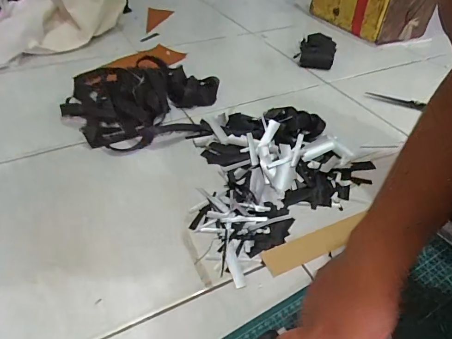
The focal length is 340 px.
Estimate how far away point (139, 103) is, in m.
0.737
